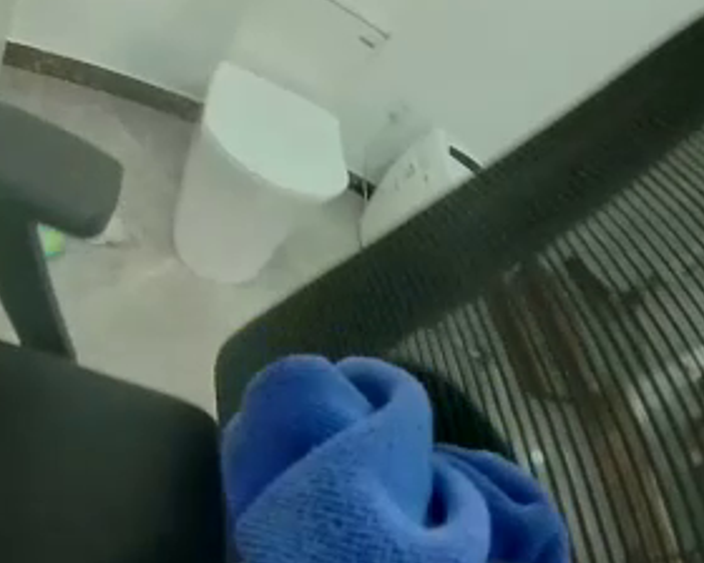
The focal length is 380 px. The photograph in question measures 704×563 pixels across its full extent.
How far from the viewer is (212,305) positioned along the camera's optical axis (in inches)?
41.51

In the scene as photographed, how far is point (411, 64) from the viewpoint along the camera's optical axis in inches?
57.51

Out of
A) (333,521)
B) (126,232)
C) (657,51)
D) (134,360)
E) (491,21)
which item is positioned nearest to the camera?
(333,521)

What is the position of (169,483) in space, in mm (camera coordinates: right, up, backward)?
(-170, -174, -300)

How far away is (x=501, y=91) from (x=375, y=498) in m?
1.847

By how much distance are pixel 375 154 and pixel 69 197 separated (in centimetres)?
163.8

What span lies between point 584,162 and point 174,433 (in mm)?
382

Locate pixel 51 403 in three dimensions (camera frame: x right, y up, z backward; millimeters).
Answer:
(-267, -93, -284)

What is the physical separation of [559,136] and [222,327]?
98.8cm

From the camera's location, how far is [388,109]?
1603mm

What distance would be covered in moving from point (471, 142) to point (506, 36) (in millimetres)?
495

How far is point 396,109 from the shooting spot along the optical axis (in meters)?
1.604

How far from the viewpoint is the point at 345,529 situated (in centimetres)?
5.8

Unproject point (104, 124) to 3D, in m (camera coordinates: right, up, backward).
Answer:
(-0.869, 0.579, -1.254)

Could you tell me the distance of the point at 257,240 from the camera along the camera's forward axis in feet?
3.313

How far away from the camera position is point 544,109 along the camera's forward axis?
64.01 inches

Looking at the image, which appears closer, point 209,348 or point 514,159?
point 514,159

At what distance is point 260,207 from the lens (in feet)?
2.856

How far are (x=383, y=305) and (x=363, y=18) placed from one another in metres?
1.055

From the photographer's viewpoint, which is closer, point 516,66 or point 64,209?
point 64,209

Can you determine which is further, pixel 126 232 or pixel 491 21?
pixel 491 21

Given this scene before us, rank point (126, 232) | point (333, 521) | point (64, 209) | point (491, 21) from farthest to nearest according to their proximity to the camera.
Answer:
point (491, 21), point (126, 232), point (64, 209), point (333, 521)

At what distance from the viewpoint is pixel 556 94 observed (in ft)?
5.136
